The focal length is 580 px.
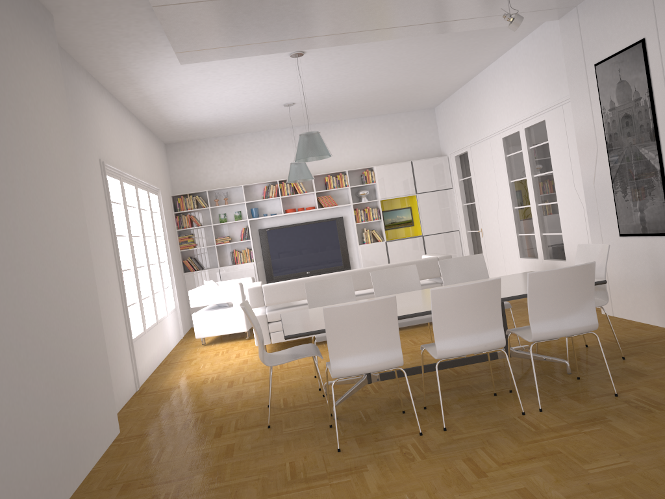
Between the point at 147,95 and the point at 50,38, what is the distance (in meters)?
2.93

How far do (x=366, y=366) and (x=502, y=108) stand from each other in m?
6.04

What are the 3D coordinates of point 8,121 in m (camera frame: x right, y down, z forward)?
(-1.99, -0.71, 3.54)

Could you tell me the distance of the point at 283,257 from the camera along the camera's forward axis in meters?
11.1

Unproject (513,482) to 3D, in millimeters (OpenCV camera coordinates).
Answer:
(913, 1236, 2906)

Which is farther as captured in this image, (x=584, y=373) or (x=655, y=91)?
(x=655, y=91)

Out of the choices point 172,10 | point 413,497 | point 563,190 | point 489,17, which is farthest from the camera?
point 563,190

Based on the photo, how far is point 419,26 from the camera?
591 centimetres

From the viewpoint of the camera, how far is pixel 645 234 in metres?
5.51

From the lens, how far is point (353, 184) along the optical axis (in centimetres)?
1135

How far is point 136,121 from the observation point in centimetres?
855

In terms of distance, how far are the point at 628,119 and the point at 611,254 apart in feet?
4.79

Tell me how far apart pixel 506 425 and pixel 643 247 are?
291cm

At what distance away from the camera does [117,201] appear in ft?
22.6

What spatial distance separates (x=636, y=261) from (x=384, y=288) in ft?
8.26

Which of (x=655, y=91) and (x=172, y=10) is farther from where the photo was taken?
(x=655, y=91)

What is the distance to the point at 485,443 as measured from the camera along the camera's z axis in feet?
11.3

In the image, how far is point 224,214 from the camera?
36.3 feet

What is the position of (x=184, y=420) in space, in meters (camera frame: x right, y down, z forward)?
(-1.24, 1.54, 4.85)

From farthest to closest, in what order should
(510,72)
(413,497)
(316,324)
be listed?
(510,72) > (316,324) > (413,497)

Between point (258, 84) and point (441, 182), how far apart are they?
4.77 metres

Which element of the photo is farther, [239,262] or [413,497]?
[239,262]

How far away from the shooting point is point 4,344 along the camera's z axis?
10.00 ft
